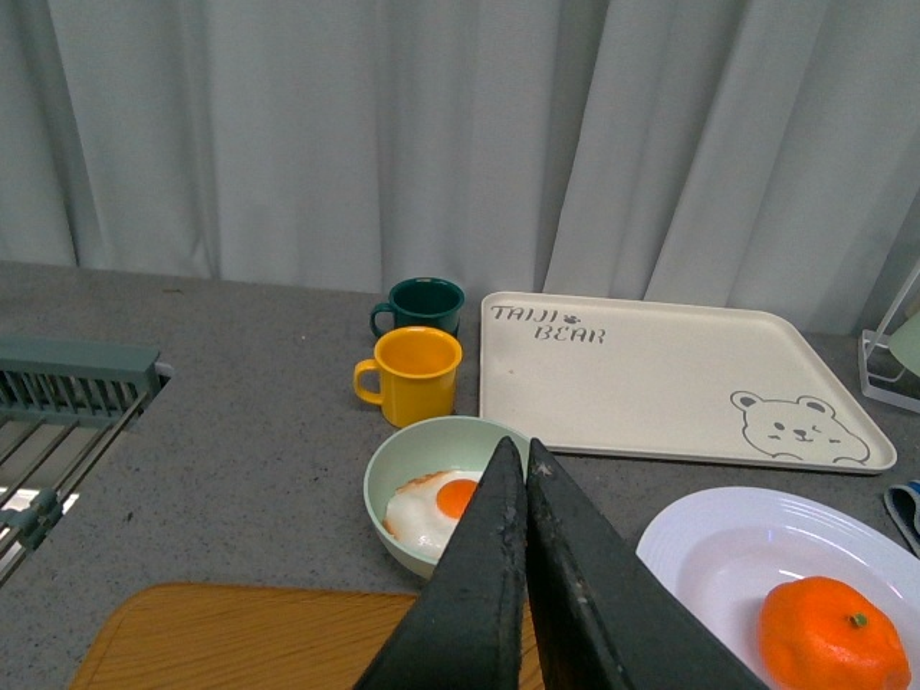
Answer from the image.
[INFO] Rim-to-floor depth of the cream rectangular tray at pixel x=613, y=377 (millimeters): 10
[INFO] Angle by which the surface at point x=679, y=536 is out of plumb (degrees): 76
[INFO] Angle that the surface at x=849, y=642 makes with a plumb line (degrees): 71
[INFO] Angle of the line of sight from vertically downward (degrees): 58
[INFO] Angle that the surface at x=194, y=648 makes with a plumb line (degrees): 89
